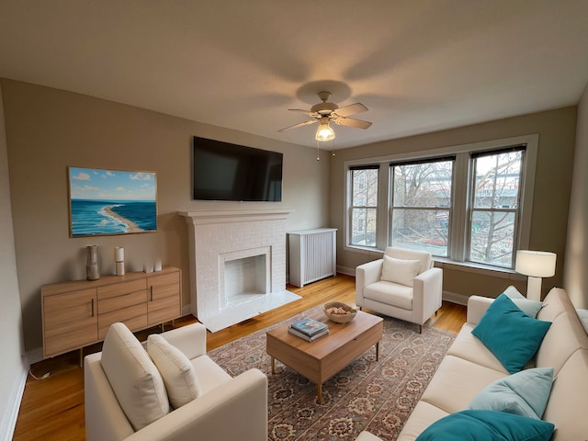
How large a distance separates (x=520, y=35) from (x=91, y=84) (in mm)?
3287

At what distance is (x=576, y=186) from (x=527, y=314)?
171 cm

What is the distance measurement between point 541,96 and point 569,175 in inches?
40.1

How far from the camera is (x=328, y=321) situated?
95.7 inches

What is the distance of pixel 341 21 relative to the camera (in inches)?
59.1

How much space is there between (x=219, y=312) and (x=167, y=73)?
9.13 feet

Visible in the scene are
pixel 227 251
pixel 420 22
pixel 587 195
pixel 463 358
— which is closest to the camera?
pixel 420 22

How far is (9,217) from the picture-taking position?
2.17 metres

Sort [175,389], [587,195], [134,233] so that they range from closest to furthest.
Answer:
[175,389], [587,195], [134,233]

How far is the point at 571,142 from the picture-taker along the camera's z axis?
9.52ft

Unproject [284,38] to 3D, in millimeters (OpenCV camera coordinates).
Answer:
(-61, -1161, 1657)

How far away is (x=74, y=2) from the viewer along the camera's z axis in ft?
4.46

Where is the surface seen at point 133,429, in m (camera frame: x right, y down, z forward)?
(-0.67, 0.87, 1.09)

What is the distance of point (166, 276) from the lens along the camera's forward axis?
289cm

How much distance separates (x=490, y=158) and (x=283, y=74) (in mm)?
3095

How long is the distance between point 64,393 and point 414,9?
11.8ft

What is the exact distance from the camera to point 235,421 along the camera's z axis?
1221 mm

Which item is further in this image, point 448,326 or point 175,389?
point 448,326

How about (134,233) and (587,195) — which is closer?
(587,195)

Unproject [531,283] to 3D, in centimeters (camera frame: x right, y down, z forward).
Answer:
(232, 62, 255)

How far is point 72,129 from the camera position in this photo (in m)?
2.51

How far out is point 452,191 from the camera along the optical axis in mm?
3863

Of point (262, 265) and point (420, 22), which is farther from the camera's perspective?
point (262, 265)
